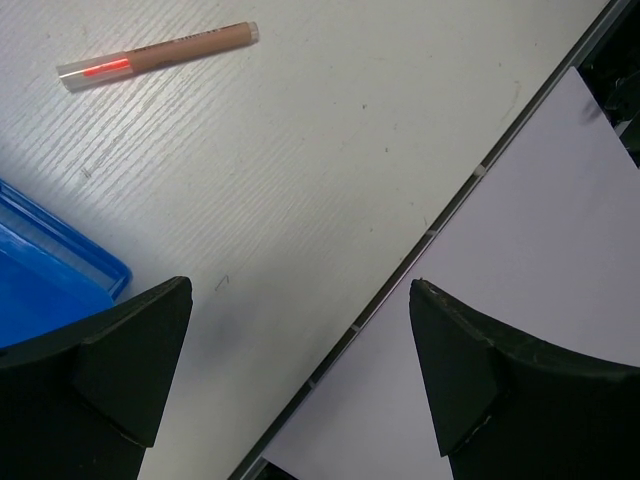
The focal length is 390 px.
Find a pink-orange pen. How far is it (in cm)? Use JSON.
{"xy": [161, 57], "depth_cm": 23.5}
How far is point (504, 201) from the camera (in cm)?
32.3
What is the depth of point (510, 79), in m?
0.314
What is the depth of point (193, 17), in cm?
24.2
